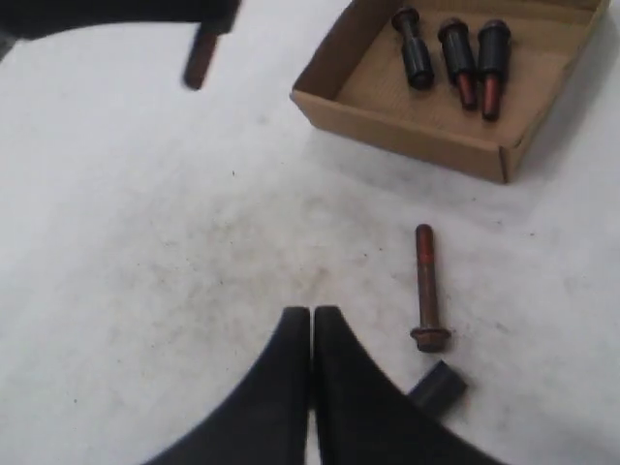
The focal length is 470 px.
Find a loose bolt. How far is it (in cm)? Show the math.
Position in the image: (426, 285)
Edges: (430, 227), (430, 352)
Size in pixels = 352 - 227 = 125 px
Physical size ≈ 7.2 cm
Depth = focal length · physical size / size in pixels = 470 · 7.2 / 125 = 27.1 cm
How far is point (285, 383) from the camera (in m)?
0.08
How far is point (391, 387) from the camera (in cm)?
8.1
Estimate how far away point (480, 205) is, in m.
0.28
